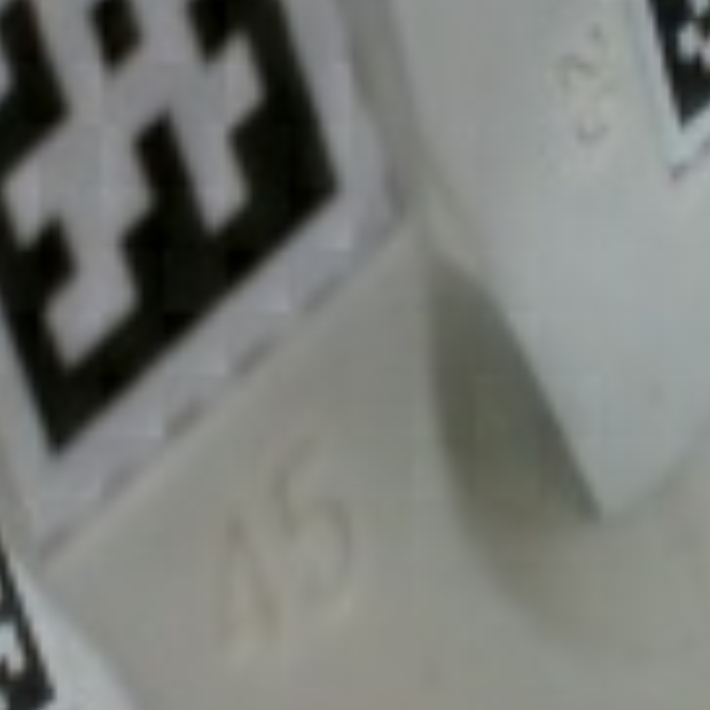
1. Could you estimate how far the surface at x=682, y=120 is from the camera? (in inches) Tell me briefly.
7.3in, roughly.
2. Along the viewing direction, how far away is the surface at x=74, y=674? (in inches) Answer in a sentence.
It's 7.5in away.
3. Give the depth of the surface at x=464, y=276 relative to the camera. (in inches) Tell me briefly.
Maybe 7.4in.
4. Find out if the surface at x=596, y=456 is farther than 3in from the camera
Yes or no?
Yes
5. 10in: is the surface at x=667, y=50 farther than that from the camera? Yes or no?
No
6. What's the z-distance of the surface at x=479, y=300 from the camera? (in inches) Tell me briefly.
Around 7.4in.
